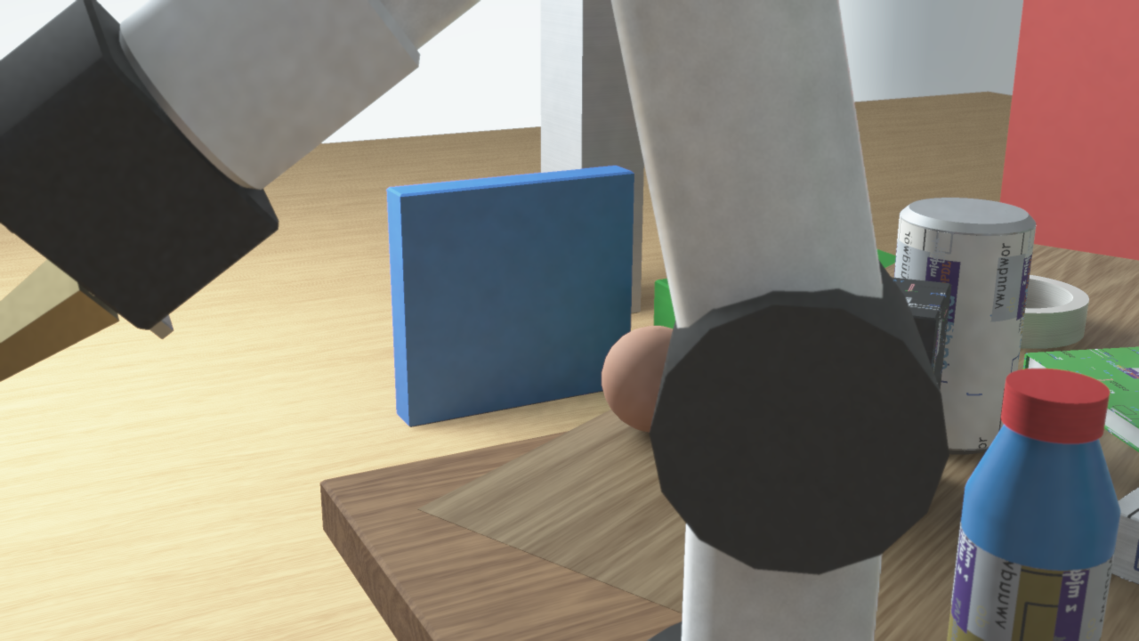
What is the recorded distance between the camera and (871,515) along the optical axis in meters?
0.315

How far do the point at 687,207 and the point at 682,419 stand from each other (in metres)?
0.055

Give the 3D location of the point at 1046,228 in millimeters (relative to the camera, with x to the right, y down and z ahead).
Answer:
(1057, -204, 2717)

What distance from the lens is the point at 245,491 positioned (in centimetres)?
198.0

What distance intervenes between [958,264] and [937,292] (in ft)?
0.135

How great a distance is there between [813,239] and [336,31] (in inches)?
6.21

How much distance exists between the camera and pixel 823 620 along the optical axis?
1.126 feet

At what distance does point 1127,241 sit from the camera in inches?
99.66

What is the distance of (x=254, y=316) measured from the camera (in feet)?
9.330

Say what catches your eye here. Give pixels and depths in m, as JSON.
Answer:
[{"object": "bottle", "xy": [1038, 517], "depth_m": 0.369}]

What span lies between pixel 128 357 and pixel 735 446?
96.93 inches

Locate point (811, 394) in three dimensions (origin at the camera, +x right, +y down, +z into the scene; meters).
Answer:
(0.061, 0.019, 0.308)

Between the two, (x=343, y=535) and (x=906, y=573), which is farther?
(x=343, y=535)

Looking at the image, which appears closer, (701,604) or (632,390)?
(701,604)

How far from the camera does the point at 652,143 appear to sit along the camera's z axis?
1.045 ft

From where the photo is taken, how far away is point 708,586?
1.159ft

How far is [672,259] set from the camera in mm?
331

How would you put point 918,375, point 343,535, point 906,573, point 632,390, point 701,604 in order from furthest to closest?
point 632,390
point 343,535
point 906,573
point 701,604
point 918,375
